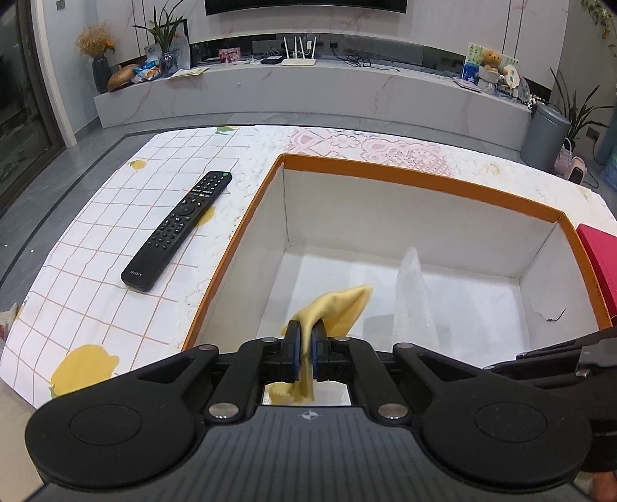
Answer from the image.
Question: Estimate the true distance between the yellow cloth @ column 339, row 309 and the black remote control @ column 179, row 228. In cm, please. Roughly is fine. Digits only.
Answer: 26

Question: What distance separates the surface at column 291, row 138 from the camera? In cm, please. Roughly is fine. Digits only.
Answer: 50

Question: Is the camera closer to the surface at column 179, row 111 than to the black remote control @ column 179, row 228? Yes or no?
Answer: No

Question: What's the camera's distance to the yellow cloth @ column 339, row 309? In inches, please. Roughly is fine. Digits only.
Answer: 6

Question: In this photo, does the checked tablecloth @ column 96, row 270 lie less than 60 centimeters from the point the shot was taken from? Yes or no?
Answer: Yes

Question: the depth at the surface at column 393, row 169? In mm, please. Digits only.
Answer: 228

